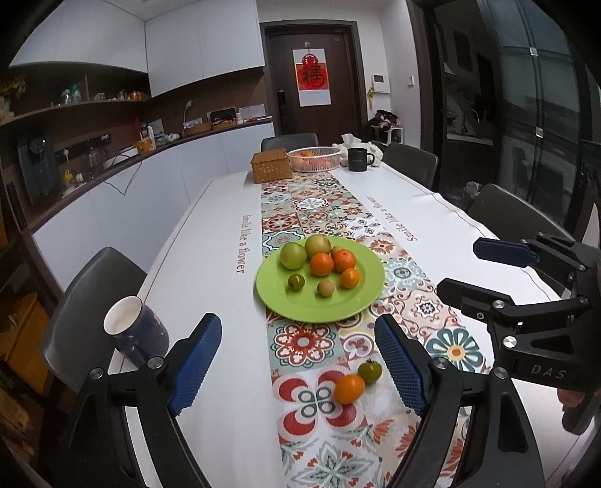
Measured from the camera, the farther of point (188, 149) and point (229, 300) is point (188, 149).
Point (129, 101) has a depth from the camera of 45 inches.
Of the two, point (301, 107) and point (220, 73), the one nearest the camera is point (220, 73).
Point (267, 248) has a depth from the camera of 20 inches.
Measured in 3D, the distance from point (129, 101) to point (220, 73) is 31 inches.
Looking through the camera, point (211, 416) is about 8 inches away.
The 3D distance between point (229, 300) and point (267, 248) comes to 6 inches.
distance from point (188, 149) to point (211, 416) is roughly 79 inches
